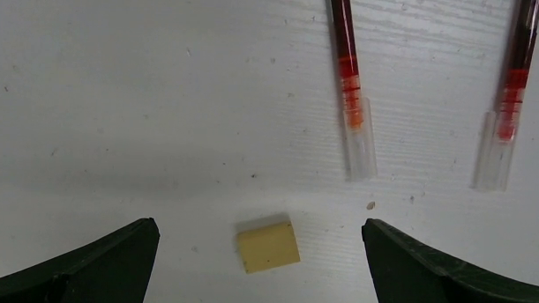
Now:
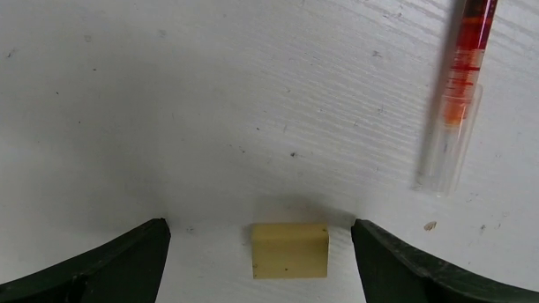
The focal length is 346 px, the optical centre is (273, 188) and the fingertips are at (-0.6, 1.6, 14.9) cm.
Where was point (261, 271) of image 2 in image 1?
[250, 266]
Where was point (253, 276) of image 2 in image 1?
[246, 272]
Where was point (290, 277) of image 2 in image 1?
[273, 266]
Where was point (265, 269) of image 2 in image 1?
[253, 263]
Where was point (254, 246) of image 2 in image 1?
[241, 248]
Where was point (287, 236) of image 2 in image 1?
[263, 236]
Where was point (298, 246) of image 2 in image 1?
[272, 240]
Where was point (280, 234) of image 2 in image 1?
[258, 235]
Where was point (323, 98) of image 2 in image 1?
[262, 132]
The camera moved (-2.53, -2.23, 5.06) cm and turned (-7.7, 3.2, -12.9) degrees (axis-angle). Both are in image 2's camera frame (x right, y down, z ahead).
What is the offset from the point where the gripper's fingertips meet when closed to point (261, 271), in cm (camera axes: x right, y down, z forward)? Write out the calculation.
Match in image 1: (250, 266)
Lens distortion: small
With the camera's turn undone = (250, 266) rotated by (7.7, -3.2, 12.9) degrees = (220, 210)
Parallax in y = 210 - 271 = -61 px
Pixels from centre = 210 - 188 = 22 px
Depth = (focal length * move down - pixels from centre * move ahead) / parallax = (346 * (-2.23) - 22 * 5.06) / (-61) = (-771.58 - 111.32) / (-61) = -882.9 / (-61) = 14.5 cm
Right of the camera = (x - centre x) * depth / focal length = (261 - 273) * 14.5 / 346 = -0.5 cm
Down from the camera = (y - centre y) * depth / focal length = (271 - 188) * 14.5 / 346 = 3.5 cm
From the fingertips = (right, down, depth) - fingertips = (-0.5, 3.5, 14.5) - (-0.6, 1.6, 14.9) = (0.1, 1.9, -0.4) cm
Between the fingers? yes
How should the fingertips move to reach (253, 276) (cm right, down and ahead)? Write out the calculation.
Match in image 1: (246, 272)
Lens distortion: small
With the camera's turn undone = (246, 272) rotated by (7.7, -3.2, 12.9) degrees = (215, 215)
Parallax in y = 215 - 276 = -61 px
Pixels from centre = 215 - 188 = 27 px
Depth = (focal length * move down - pixels from centre * move ahead) / parallax = (346 * (-2.23) - 27 * 5.06) / (-61) = (-771.58 - 136.62) / (-61) = -908.2 / (-61) = 14.9 cm
Right of the camera = (x - centre x) * depth / focal length = (253 - 273) * 14.9 / 346 = -0.9 cm
Down from the camera = (y - centre y) * depth / focal length = (276 - 188) * 14.9 / 346 = 3.8 cm
From the fingertips = (right, down, depth) - fingertips = (-0.9, 3.8, 14.9) - (-0.6, 1.6, 14.9) = (-0.3, 2.2, 0.0) cm
Between the fingers? maybe
